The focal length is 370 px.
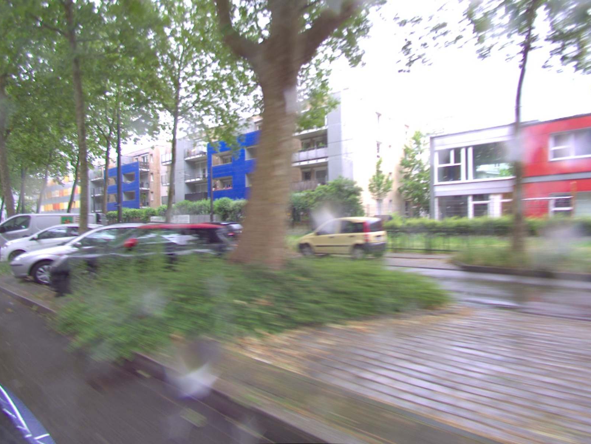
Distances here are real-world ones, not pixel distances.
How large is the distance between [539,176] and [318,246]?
20729 mm

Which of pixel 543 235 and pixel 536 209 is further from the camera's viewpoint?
pixel 536 209

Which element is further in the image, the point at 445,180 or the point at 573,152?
the point at 445,180

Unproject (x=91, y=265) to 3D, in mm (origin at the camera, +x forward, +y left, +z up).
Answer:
(7193, 3924, -821)

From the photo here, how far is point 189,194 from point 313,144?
18.8 meters

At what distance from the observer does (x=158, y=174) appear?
180 ft

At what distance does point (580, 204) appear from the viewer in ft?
68.5

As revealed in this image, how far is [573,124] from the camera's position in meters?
20.9

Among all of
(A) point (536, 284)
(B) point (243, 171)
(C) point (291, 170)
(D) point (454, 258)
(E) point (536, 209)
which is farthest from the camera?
(B) point (243, 171)

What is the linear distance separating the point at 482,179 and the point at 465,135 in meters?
3.43

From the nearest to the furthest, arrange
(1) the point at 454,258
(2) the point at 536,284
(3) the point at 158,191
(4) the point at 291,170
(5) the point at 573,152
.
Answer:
1. (2) the point at 536,284
2. (1) the point at 454,258
3. (5) the point at 573,152
4. (4) the point at 291,170
5. (3) the point at 158,191

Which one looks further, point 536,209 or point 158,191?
point 158,191

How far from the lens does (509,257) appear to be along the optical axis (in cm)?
957

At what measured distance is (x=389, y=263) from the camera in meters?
6.47

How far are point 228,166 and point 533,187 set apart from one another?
29116 millimetres

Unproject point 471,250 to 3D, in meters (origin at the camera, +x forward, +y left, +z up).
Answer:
(10.46, -5.06, -0.80)

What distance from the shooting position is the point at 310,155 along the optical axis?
3301 centimetres

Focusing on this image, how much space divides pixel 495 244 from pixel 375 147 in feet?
87.4

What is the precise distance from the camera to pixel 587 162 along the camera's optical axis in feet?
67.0

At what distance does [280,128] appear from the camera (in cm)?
590

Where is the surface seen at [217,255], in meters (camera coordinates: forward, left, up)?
(5.88, 1.25, -0.51)

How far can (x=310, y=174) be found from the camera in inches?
1528

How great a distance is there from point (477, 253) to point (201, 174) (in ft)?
136
